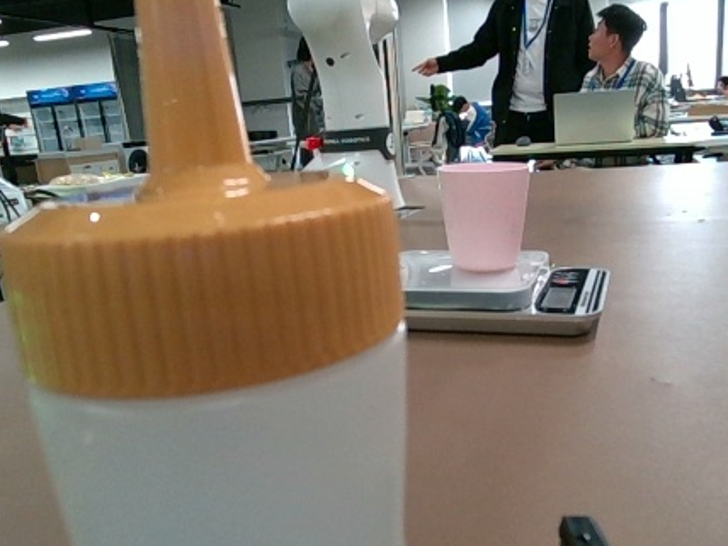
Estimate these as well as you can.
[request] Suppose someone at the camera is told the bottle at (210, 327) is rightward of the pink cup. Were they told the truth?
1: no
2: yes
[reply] 1
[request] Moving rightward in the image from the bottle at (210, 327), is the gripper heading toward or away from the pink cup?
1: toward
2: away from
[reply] 1
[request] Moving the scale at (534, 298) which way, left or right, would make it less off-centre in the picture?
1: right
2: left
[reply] 2
